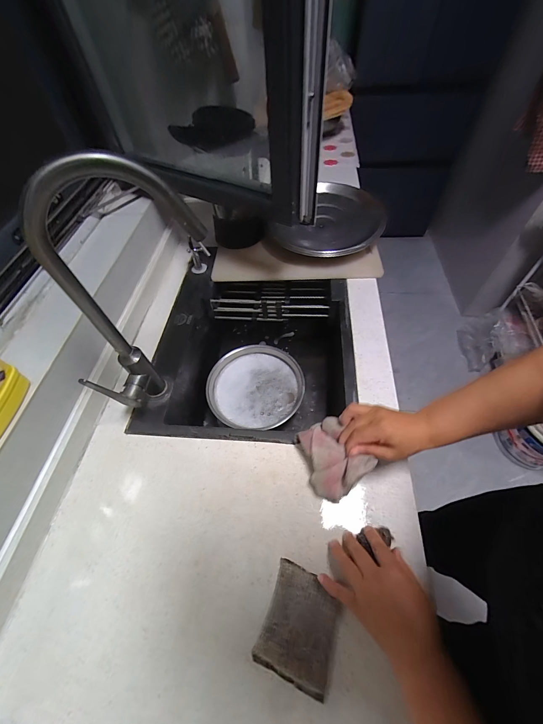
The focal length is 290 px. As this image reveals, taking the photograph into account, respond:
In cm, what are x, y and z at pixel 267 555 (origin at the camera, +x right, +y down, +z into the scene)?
(-0.6, 29.0, 43.1)

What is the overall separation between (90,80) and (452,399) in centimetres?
98.6

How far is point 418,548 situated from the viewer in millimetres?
424

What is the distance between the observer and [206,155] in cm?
70.0

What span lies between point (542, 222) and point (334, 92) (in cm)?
90.1

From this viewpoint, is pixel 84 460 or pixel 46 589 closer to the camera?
pixel 46 589

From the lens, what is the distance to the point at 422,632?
0.306m

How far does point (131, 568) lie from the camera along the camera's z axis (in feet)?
1.415

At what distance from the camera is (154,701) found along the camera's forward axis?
13.95 inches

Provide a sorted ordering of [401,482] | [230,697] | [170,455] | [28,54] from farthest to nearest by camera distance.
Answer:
1. [28,54]
2. [170,455]
3. [401,482]
4. [230,697]

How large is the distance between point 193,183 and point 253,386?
512mm

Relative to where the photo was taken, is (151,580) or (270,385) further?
(270,385)

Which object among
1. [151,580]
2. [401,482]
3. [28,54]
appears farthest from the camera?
[28,54]

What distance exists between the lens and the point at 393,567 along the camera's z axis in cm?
35.0

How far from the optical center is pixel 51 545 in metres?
0.458

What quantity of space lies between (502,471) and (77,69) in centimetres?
187.2

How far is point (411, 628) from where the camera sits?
1.017ft

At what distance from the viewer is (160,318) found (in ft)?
2.548

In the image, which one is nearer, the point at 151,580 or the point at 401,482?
the point at 151,580

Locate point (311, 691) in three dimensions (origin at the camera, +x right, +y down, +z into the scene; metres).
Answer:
(0.048, 0.395, 0.343)

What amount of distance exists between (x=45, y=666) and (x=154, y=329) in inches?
24.26

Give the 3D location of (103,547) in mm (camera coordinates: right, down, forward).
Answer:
(-263, 290, 449)

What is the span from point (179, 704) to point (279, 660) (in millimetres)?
133
